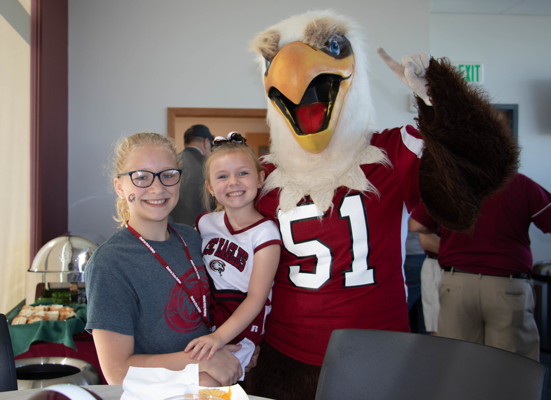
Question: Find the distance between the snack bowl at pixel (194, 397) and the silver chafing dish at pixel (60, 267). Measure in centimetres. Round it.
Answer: 145 centimetres.

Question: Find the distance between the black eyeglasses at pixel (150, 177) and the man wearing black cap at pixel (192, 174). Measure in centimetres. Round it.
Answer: 149 centimetres.

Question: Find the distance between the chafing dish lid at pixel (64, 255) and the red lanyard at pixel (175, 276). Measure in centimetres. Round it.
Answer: 101 centimetres.

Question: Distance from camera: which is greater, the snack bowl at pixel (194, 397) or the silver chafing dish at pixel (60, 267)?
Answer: The silver chafing dish.

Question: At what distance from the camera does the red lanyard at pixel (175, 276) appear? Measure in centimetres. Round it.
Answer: 156 centimetres.

